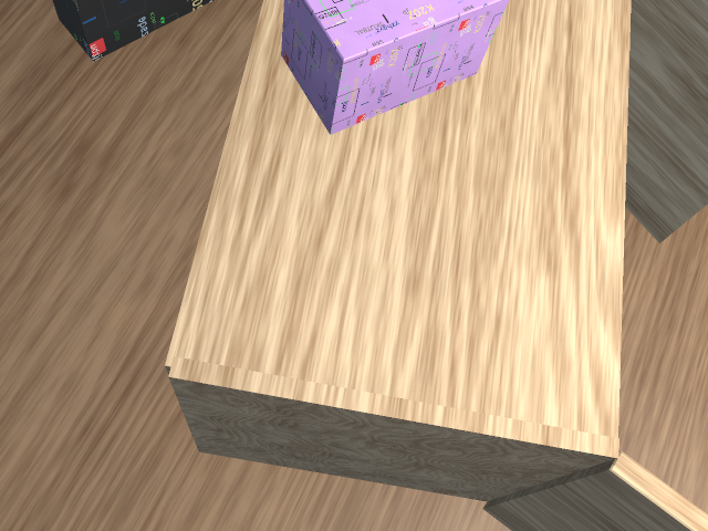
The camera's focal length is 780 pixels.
Comparing point (x=528, y=502) with point (x=75, y=10), the object at greater depth is point (x=75, y=10).
By my estimate, point (x=350, y=465) is 617 mm from the camera.
Taking depth into account, point (x=350, y=465) and point (x=529, y=167) are 275 mm apart.
Of point (x=193, y=209) and point (x=529, y=167), the more distant from the viewpoint is point (x=193, y=209).
Looking at point (x=634, y=320) and point (x=440, y=474), the one further back is point (x=634, y=320).
